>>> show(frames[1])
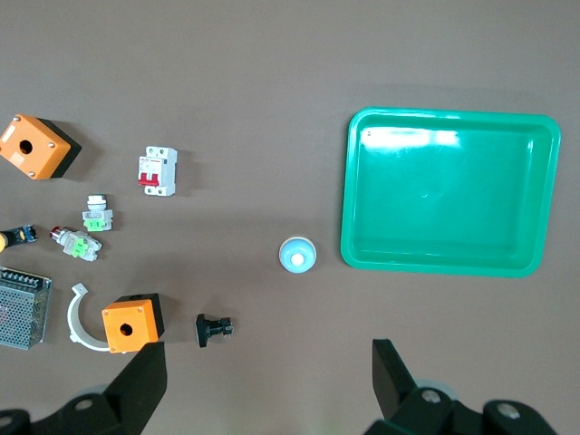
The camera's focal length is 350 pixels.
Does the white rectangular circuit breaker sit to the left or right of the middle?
Left.
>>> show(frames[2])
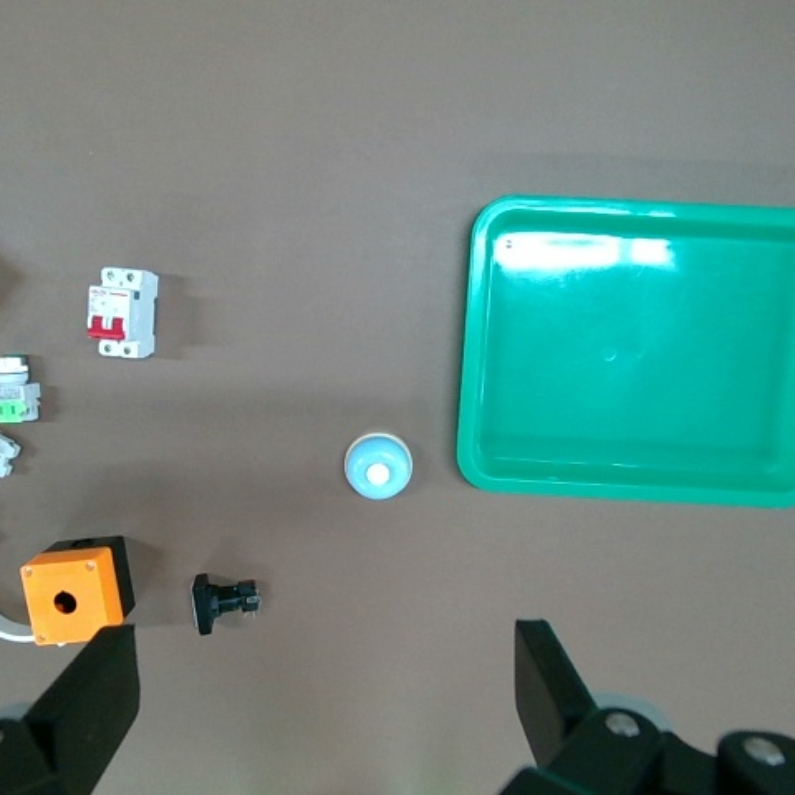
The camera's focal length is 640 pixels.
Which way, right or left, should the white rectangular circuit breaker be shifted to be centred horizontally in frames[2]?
Right.
